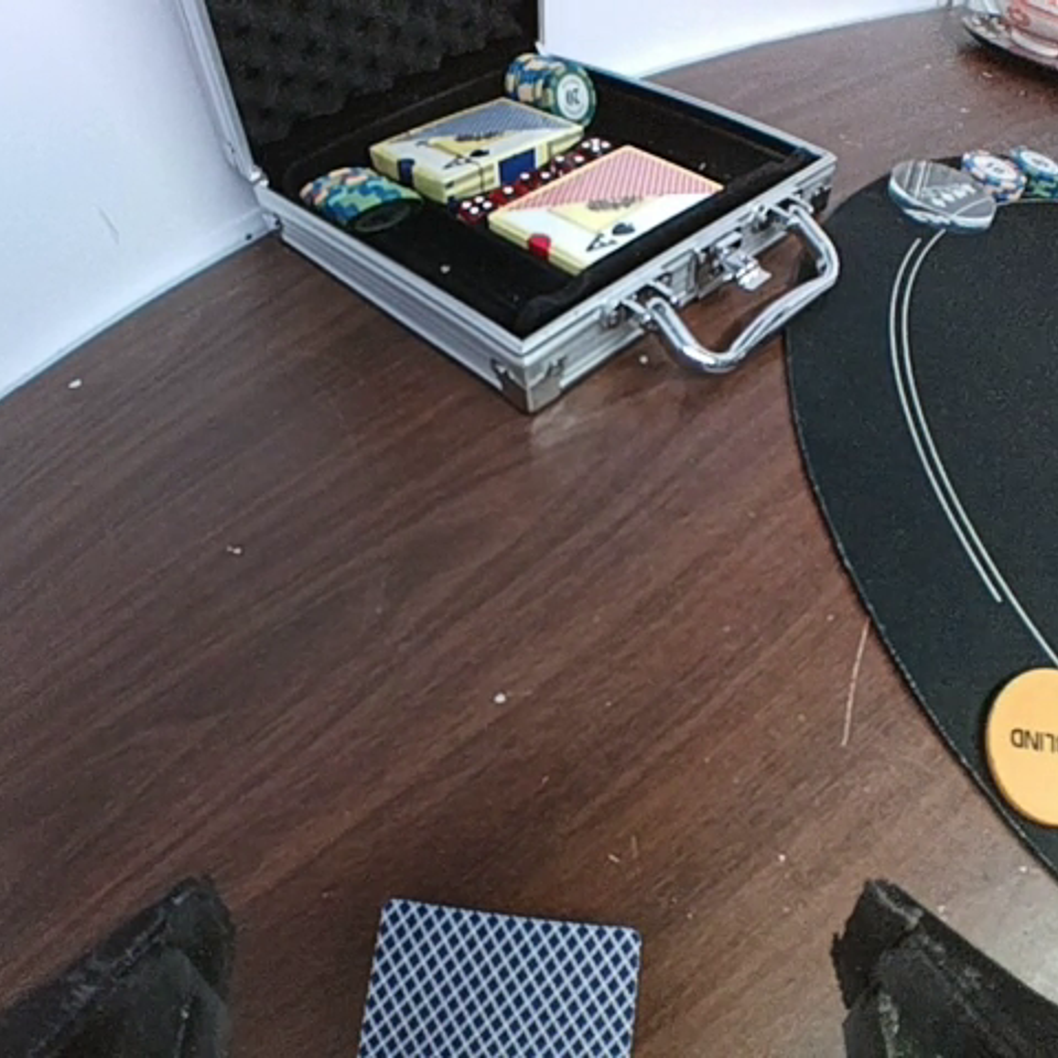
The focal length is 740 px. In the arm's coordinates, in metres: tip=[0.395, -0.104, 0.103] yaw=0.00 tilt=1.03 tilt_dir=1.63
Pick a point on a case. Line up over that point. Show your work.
Case: at (309, 78)
Going straight down, the gripper lands at: (568, 962)
Error right in the picture ~ -0.114 m
Error up in the picture ~ 0.368 m
Picture right, in the arm's axes = (cos(yaw), sin(yaw)) = (cos(0.00), sin(0.00)) = (1.000, 0.000)
Picture up, in the arm's axes = (-sin(yaw), cos(yaw)) = (0.000, 1.000)
Move = error right * picture right + error up * picture up = -0.114 * (1.000, 0.000) + 0.368 * (0.000, 1.000) = (-0.114, 0.368) m
New position = tip + move = (0.395, -0.104) + (-0.114, 0.368) = (0.281, 0.264) m
Length of the move = sqrt((-0.114)**2 + 0.368**2) = 0.385 m
Already lined up (within 0.02 m)? 0.385 >= 0.02, so no
